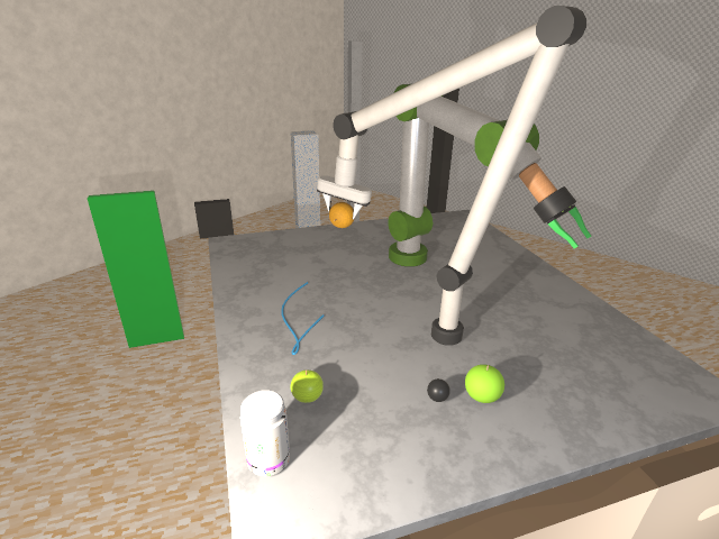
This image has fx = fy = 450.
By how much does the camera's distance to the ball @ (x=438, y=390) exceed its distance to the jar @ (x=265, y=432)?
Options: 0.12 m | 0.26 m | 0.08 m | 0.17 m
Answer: 0.17 m
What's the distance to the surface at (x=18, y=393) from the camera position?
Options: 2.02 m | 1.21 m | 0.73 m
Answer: 2.02 m
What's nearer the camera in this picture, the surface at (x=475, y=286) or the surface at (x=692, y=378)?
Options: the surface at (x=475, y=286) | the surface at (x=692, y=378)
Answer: the surface at (x=692, y=378)
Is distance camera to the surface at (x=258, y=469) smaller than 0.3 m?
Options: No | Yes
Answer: No
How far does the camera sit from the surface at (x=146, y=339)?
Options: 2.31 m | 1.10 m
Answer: 2.31 m
